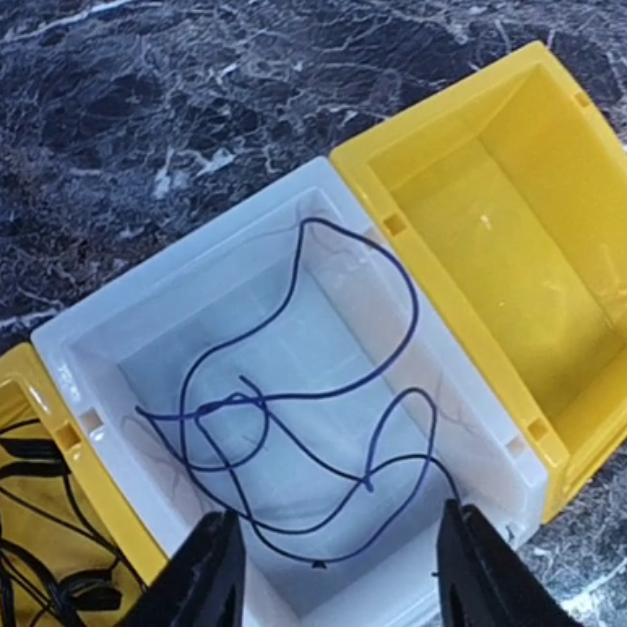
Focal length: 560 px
[request] Side offset from my fingertips to the yellow plastic bin at pixel (567, 281) in centimetres?
[reply] 12.5 to the right
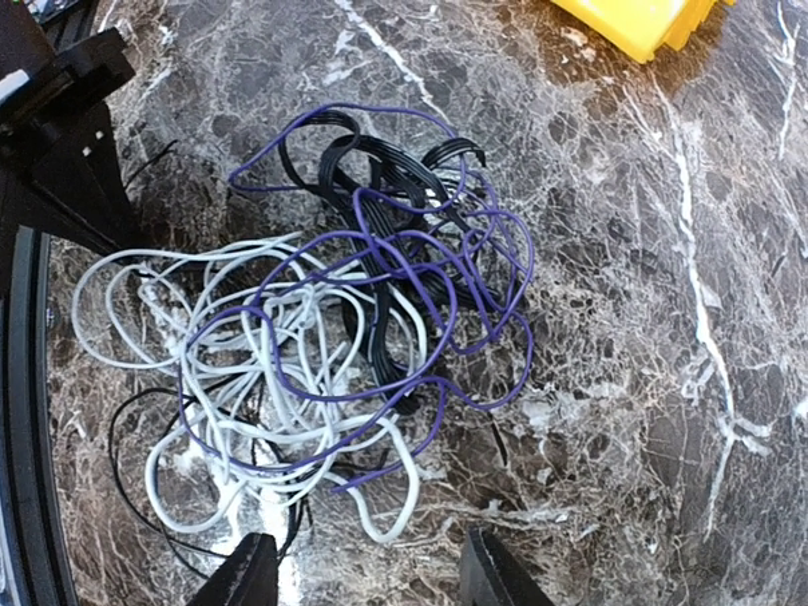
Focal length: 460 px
[request] Side offset from my fingertips to the yellow bin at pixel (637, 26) in centimetres?
[reply] 12.3 to the right
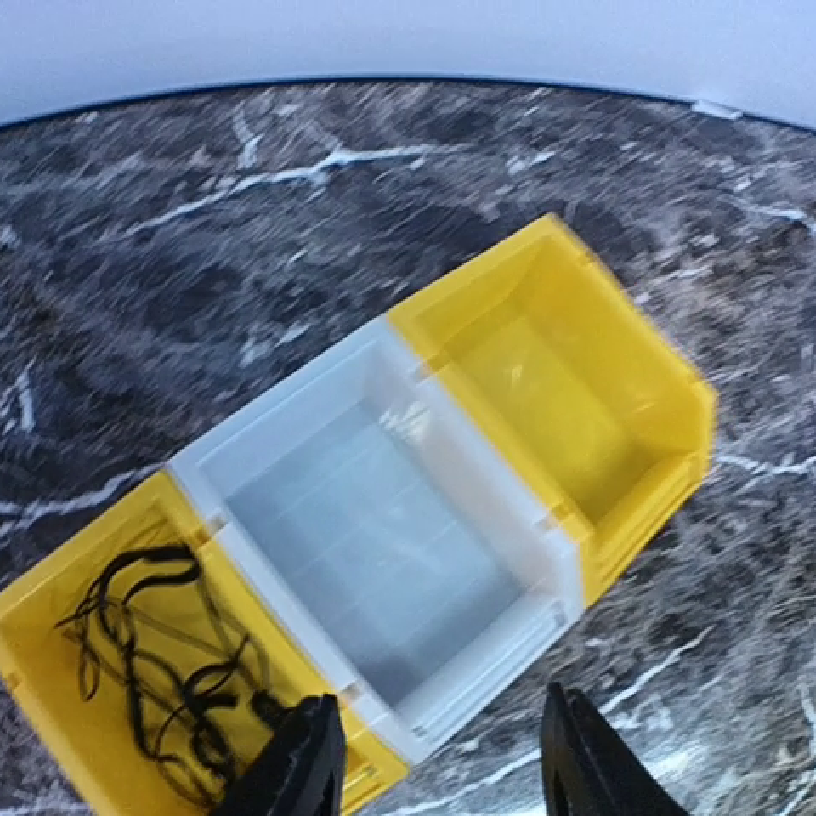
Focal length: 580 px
[request] Side offset from my fingertips to the yellow plastic bin at pixel (532, 335) in centimetres?
[reply] 6.3 to the right
